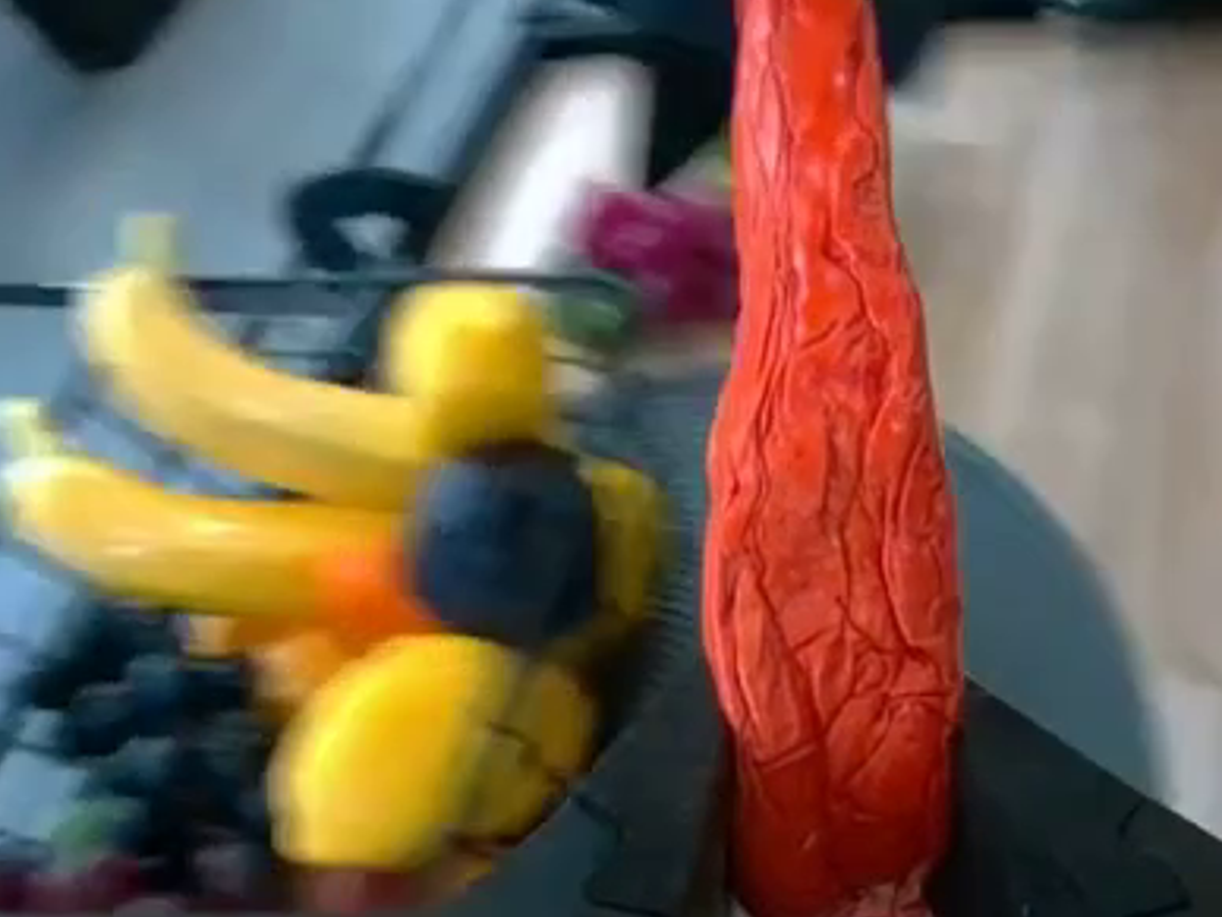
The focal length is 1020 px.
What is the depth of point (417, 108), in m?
2.28
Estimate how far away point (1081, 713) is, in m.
0.32
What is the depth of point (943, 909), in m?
0.09
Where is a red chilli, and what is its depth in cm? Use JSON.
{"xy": [820, 467], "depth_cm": 9.3}
